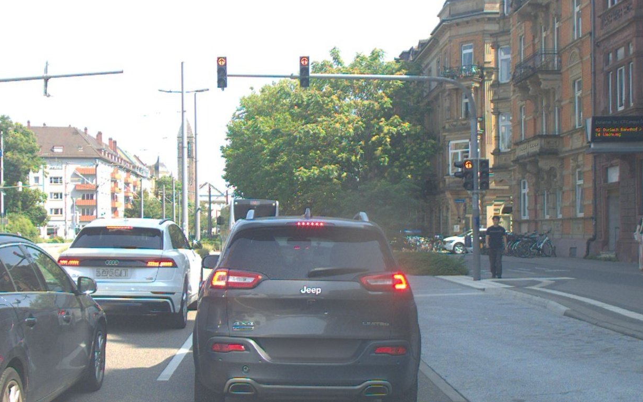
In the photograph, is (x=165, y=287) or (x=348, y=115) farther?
(x=348, y=115)

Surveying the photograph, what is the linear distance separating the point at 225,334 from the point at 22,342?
4.80ft

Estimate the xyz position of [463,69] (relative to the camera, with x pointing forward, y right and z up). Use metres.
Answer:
(63.20, 10.34, 9.19)

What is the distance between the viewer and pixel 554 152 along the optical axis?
39745 millimetres

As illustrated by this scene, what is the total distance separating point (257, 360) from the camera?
6209mm

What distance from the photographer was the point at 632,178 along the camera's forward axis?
3170 centimetres

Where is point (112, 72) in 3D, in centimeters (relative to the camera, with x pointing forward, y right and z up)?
(2300, -568, 333)

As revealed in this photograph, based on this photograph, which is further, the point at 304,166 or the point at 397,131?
the point at 304,166

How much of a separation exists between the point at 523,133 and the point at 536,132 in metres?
2.59

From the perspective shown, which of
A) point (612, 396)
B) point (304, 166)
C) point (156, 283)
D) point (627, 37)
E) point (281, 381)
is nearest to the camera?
point (281, 381)

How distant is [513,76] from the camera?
4344cm

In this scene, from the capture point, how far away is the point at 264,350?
6.27m

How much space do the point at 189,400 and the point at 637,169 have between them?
88.7 ft

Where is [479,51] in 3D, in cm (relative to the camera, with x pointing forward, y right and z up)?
(6210, 1134, 1024)

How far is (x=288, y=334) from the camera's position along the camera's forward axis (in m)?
6.26

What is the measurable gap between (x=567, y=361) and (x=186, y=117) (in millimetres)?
36951

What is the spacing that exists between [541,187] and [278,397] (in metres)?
38.4

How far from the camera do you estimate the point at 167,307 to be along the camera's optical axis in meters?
12.4

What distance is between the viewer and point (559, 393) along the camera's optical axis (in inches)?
315

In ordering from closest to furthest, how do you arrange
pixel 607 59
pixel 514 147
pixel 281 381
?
pixel 281 381 < pixel 607 59 < pixel 514 147

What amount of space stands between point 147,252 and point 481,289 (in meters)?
9.59

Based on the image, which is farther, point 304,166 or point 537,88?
point 304,166

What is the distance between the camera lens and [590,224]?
119 feet
